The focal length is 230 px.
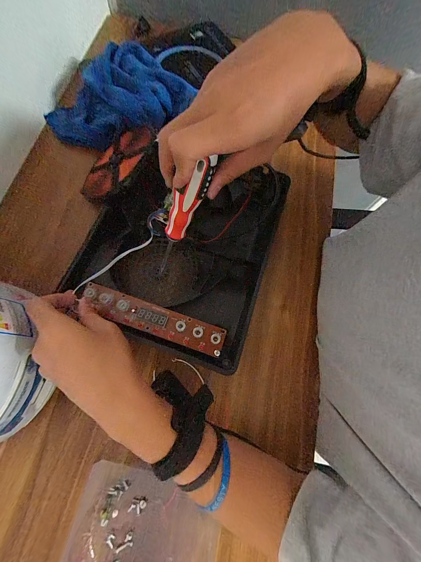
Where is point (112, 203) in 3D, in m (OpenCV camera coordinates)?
(-0.150, -0.118, 0.347)

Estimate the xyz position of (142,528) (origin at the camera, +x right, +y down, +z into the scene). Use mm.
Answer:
(-87, 317, 292)

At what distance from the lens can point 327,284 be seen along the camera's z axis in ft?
1.174

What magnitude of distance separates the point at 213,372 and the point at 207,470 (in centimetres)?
14.6

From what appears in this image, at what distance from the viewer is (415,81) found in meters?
0.257

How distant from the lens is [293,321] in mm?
377

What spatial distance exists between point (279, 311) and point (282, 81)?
29.8 cm

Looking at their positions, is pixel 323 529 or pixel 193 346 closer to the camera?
pixel 323 529

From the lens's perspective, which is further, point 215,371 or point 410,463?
point 215,371

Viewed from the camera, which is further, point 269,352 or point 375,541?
point 269,352

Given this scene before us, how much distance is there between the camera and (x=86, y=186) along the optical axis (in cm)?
41.4

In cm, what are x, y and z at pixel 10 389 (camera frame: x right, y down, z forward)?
(-20.4, 11.1, 23.1)

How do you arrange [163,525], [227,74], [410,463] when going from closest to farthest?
[227,74] < [410,463] < [163,525]

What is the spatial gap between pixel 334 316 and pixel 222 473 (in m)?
0.234

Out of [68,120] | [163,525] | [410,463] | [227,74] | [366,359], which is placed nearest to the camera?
[227,74]

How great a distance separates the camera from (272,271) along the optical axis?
390 mm

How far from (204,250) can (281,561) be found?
14.22 inches

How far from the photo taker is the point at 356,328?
0.879 ft

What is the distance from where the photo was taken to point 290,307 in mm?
381

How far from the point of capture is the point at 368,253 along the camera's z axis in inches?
11.18

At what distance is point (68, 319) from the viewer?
227mm

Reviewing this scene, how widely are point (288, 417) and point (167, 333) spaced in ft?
0.712

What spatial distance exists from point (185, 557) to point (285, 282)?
0.395 metres
